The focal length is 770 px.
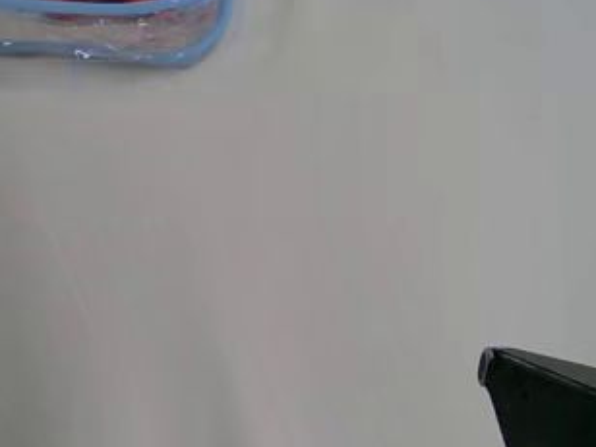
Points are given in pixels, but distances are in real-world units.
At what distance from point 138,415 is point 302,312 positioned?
0.189ft

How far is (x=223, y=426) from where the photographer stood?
201 mm

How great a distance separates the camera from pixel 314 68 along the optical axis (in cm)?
28.8

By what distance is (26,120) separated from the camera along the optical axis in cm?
24.9

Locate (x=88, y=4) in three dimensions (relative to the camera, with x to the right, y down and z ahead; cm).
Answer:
(-6.8, -7.1, 24.8)

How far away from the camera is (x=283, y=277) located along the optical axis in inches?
9.19

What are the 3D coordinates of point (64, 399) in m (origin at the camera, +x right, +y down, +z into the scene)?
(-0.062, 0.047, 0.197)

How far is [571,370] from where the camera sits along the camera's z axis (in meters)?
0.093

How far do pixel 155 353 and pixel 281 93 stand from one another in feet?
0.361

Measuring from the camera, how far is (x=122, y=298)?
8.60 inches

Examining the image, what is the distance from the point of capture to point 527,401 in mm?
96

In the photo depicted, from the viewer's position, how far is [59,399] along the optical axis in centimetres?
19.7

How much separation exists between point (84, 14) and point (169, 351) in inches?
4.49

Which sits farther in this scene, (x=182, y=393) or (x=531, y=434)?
(x=182, y=393)

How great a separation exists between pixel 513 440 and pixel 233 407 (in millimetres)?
117

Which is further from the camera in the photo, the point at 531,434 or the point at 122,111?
the point at 122,111

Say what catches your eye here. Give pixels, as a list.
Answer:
- clear plastic pouch [130, 41]
